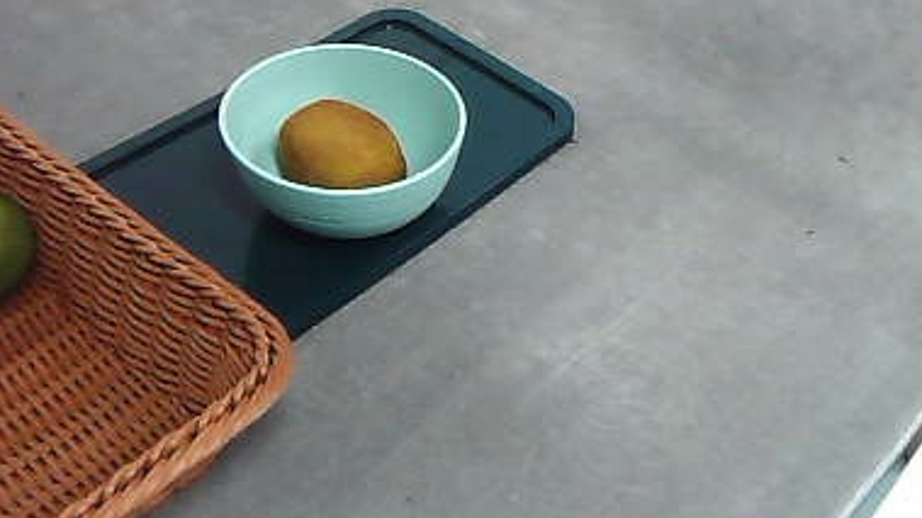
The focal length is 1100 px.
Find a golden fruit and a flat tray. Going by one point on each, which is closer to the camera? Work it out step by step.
Golden fruit: at (341, 144), depth ≈ 55.4 cm
Flat tray: at (497, 98), depth ≈ 66.8 cm
Depths: 55.4 < 66.8
Closer to the camera: golden fruit
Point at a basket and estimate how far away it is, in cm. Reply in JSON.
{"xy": [25, 429], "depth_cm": 46.7}
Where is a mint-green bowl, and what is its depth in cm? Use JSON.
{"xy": [327, 210], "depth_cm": 53.7}
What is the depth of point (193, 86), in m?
0.648
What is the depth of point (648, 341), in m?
0.552
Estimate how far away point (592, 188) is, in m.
0.626
